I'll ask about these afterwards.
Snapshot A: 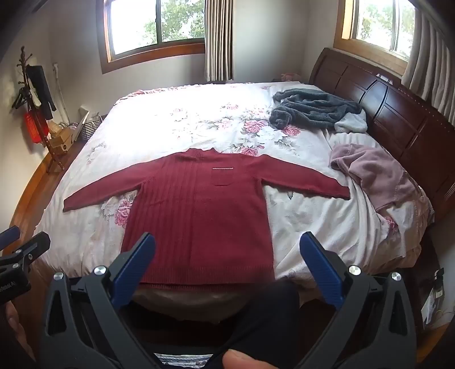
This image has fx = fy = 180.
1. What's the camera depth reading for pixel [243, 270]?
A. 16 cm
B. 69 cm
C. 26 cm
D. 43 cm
D
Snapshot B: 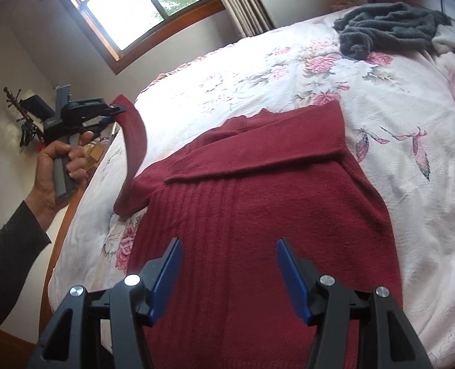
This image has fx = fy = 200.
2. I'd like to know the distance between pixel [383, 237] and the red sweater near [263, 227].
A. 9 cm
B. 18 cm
B
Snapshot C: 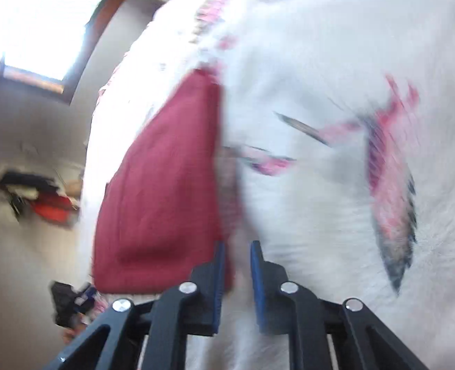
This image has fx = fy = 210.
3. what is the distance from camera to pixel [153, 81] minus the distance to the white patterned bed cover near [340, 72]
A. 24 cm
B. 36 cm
B
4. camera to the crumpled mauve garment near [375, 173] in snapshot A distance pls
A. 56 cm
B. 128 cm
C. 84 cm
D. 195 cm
A
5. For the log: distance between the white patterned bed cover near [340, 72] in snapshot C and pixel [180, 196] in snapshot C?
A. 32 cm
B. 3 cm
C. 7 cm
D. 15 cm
D
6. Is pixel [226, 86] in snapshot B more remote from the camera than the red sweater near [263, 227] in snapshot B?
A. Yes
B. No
A
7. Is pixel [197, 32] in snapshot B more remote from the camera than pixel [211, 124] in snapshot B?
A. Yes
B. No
A
